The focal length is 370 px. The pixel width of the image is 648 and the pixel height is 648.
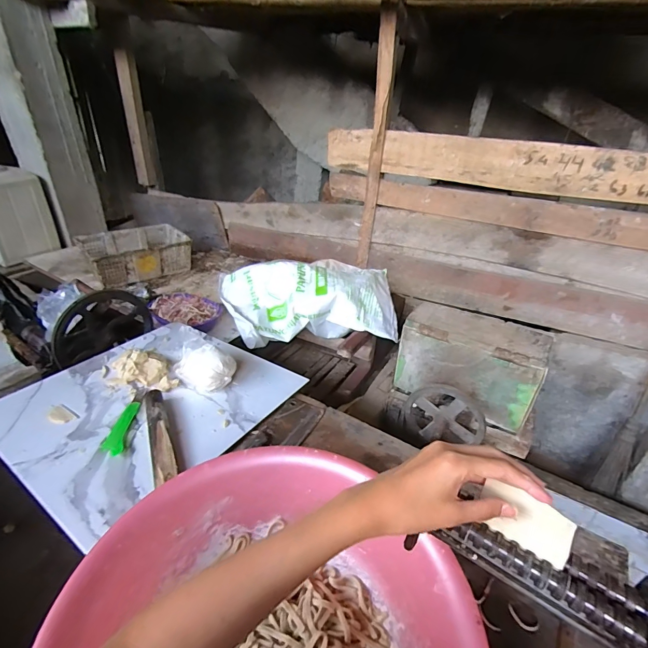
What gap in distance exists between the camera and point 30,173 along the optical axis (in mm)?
1915

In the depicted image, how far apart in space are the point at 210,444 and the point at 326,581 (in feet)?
1.02

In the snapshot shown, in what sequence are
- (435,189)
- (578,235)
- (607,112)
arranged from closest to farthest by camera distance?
1. (578,235)
2. (435,189)
3. (607,112)

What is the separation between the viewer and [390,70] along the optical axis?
4.622 ft

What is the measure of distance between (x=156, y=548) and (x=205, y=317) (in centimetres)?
103.0

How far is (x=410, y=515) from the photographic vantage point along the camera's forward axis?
286 mm

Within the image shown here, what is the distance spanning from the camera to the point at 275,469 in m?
0.54

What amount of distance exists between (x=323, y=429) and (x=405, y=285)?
3.989 feet

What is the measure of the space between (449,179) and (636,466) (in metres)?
1.34

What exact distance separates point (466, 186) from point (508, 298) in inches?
19.87

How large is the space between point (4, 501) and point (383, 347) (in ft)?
5.01

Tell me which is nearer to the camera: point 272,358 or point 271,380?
point 271,380

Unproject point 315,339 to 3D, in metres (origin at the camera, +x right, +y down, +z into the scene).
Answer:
(-0.033, 0.064, 1.520)

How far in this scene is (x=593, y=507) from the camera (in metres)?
1.30

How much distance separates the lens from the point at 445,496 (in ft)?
0.94

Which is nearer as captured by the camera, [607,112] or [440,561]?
[440,561]

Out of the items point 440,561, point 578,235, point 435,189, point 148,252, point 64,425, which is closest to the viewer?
point 440,561

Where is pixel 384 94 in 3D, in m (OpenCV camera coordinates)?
(0.235, -0.893, 1.453)

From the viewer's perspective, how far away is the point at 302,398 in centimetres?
82.4

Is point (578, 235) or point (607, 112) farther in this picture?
point (607, 112)

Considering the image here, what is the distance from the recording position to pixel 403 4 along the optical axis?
52.83 inches

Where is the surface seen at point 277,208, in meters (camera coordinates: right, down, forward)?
(-0.243, -0.607, 1.955)

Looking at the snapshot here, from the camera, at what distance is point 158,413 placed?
70.8 cm
